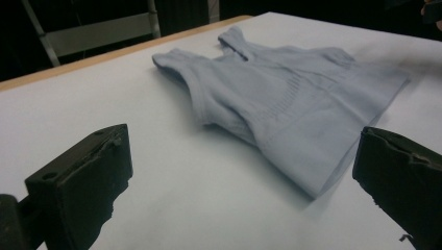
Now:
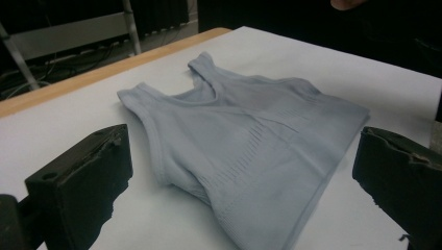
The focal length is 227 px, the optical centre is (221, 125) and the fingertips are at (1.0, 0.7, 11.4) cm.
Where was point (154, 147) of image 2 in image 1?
[194, 88]
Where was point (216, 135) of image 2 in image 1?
[254, 83]
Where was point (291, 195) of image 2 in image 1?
[334, 136]
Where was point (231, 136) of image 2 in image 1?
[269, 84]
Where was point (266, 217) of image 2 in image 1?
[310, 150]
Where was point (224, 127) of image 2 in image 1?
[261, 77]
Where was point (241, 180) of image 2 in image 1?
[282, 118]
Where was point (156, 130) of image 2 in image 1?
[195, 76]
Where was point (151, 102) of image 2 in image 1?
[187, 59]
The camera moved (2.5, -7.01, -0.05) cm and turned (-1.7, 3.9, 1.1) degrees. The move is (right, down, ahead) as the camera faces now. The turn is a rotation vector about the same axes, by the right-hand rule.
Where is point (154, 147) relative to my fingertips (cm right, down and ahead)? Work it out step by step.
Same point in image 1: (194, 88)
Lens distortion: small
Corrected for the turn = (194, 88) rotated by (1.7, -3.9, -1.1) degrees = (177, 81)
Parallax in y = 81 - 147 = -66 px
Pixels from centre = 81 - 125 = -44 px
Depth = (focal length · move down - pixels from centre · move ahead) / parallax = (227 · (-7.01) - (-44) · (-0.05)) / (-66) = (-1591.27 - 2.2) / (-66) = -1593.47 / (-66) = 24.1 cm
Right of the camera = (x - centre x) · depth / focal length = (154 - 221) · 24.1 / 227 = -7.1 cm
Down from the camera = (y - centre y) · depth / focal length = (147 - 125) · 24.1 / 227 = 2.3 cm
From the fingertips = (right, down, depth) - fingertips = (-7.1, 2.3, 24.1) - (1.0, 0.7, 11.4) = (-8.1, 1.6, 12.7) cm
Between the fingers? no
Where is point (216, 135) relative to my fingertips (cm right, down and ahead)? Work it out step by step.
Same point in image 1: (254, 83)
Lens distortion: small
Corrected for the turn = (254, 83) rotated by (1.7, -3.9, -1.1) degrees = (238, 76)
Parallax in y = 76 - 135 = -59 px
Pixels from centre = 76 - 125 = -49 px
Depth = (focal length · move down - pixels from centre · move ahead) / parallax = (227 · (-7.01) - (-49) · (-0.05)) / (-59) = (-1591.27 - 2.45) / (-59) = -1593.72 / (-59) = 27.0 cm
Right of the camera = (x - centre x) · depth / focal length = (216 - 221) · 27.0 / 227 = -0.6 cm
Down from the camera = (y - centre y) · depth / focal length = (135 - 125) · 27.0 / 227 = 1.2 cm
From the fingertips = (right, down, depth) - fingertips = (-0.6, 1.2, 27.0) - (1.0, 0.7, 11.4) = (-1.6, 0.5, 15.6) cm
Between the fingers? no
